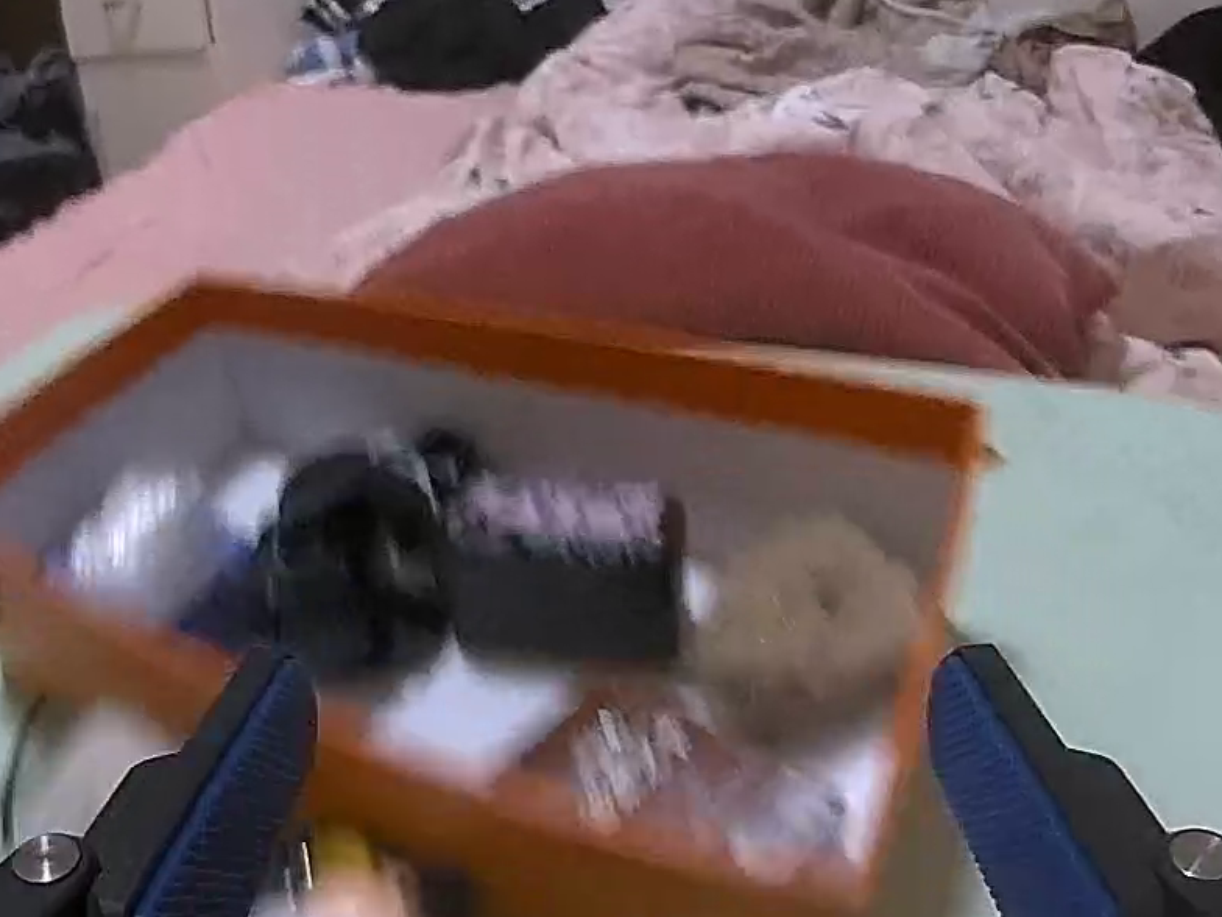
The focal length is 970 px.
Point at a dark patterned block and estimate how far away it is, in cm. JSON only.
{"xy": [566, 570], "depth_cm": 21.6}
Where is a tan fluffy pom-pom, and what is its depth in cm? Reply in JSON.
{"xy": [808, 608], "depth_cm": 20.5}
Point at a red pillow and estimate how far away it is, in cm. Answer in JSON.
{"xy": [745, 258], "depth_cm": 38.0}
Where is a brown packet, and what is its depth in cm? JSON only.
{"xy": [699, 772], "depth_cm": 18.8}
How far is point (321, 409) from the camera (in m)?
0.30
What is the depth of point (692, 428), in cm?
24.0
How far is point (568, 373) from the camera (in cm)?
24.9
